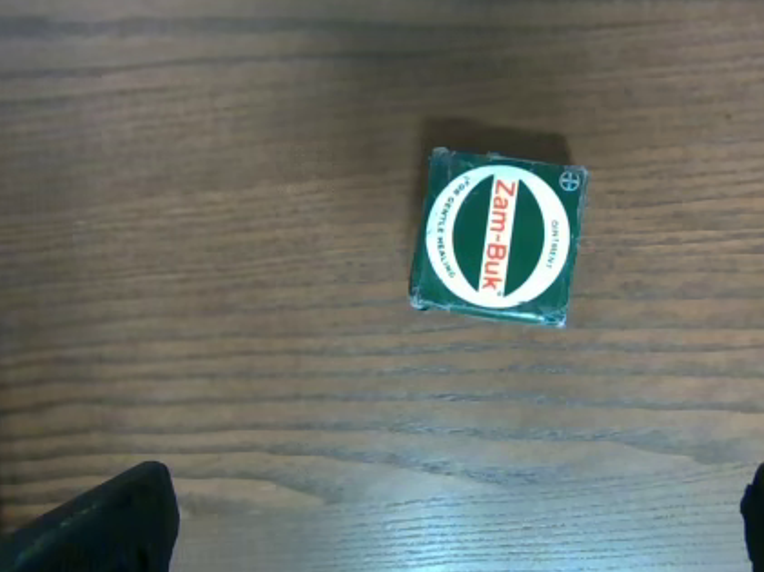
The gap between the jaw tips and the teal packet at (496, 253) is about 14.4 cm.
